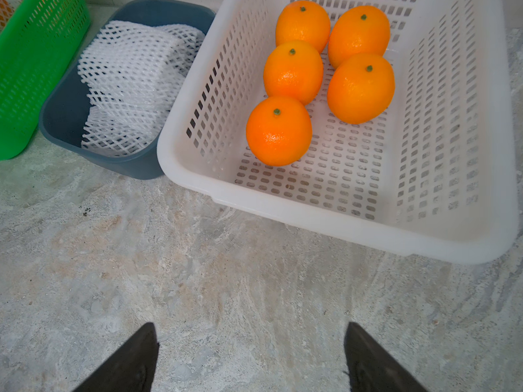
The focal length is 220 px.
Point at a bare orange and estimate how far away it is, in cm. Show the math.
Position in the image: (293, 68)
Opposite edges: (265, 63), (322, 77)
Apparent span = sqrt((322 - 265)^2 + (77 - 63)^2) = 59 px
True span: about 7.2 cm
Depth = focal length * true span / apparent span = 220 * 7.2 / 59 = 26.8 cm
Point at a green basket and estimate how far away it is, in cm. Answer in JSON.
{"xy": [2, 71], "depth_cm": 28.0}
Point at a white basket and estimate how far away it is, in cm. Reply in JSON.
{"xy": [401, 184], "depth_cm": 25.3}
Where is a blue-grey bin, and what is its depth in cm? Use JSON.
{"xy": [66, 107], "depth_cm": 28.9}
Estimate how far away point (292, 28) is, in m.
0.291
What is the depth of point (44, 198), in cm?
30.7
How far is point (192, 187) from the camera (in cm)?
17.7
